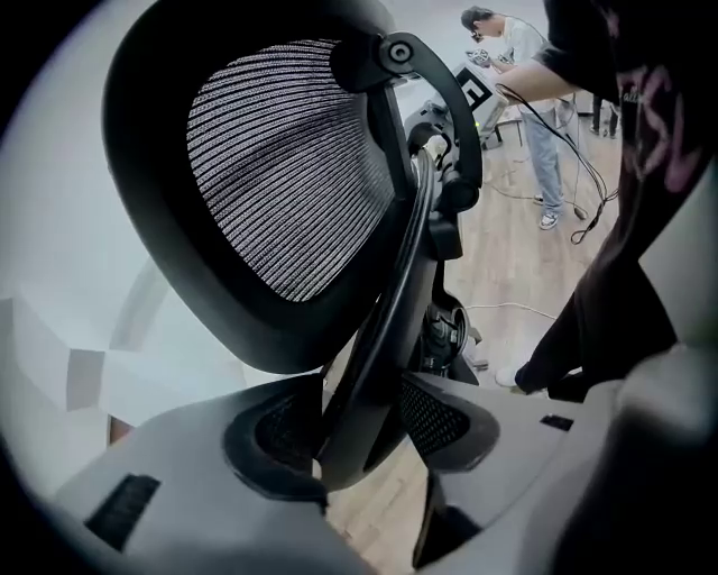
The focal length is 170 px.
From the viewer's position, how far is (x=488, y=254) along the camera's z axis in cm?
109.4

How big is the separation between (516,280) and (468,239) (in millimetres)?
546

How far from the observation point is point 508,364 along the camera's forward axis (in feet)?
2.25

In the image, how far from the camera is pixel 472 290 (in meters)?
1.04

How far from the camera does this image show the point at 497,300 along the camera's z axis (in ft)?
2.95

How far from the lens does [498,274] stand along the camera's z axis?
0.97m

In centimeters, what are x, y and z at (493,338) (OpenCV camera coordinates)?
(77.2, 30.0, 81.4)

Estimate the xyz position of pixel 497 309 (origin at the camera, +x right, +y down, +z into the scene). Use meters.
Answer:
(0.850, 0.139, 0.876)

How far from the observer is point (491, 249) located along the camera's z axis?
1.09 metres

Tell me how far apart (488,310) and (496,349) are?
25.2 centimetres

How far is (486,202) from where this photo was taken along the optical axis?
1349mm

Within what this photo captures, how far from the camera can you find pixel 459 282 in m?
1.13

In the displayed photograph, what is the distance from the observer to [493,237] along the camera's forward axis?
113.5cm

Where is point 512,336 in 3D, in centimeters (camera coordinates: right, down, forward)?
(85.9, 27.9, 74.8)
